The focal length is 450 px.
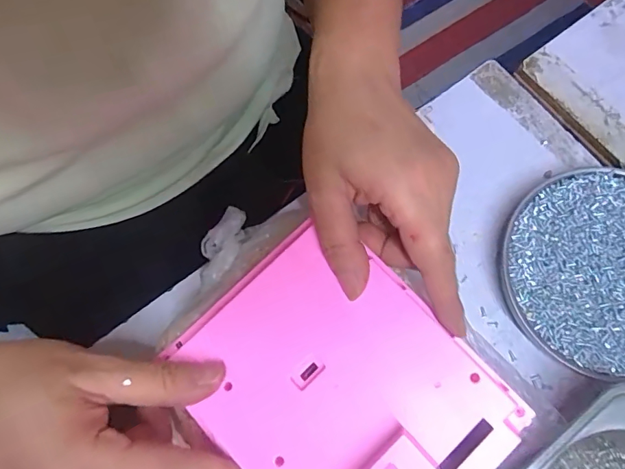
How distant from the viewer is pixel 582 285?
0.277 meters

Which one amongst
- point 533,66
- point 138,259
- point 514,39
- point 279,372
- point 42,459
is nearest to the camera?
point 42,459

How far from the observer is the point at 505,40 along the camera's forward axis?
1274 mm

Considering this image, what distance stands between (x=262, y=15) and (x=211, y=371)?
0.634ft

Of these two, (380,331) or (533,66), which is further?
(533,66)

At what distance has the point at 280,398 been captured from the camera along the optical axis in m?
0.237

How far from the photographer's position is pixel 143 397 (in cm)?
22.2

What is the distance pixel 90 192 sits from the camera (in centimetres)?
27.2

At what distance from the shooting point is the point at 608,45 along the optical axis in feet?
1.100

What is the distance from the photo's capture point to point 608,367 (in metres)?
0.254

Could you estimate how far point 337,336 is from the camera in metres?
0.238

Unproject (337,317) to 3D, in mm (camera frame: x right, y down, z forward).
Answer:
(14, 43, 240)

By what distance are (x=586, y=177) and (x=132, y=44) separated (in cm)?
27.7

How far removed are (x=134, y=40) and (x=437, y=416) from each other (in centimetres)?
22.2

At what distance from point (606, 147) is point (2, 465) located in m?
0.381

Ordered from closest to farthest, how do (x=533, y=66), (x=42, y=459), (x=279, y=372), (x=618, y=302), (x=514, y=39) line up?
1. (x=42, y=459)
2. (x=279, y=372)
3. (x=618, y=302)
4. (x=533, y=66)
5. (x=514, y=39)

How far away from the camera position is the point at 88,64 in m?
0.194

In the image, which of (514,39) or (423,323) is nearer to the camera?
(423,323)

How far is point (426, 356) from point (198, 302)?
13.8 cm

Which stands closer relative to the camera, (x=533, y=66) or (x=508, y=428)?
(x=508, y=428)

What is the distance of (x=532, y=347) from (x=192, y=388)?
207mm

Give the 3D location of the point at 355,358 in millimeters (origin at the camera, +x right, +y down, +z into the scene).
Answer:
(23, 63, 233)

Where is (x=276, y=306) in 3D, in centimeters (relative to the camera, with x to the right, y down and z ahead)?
(-1.8, 3.9, 25.2)
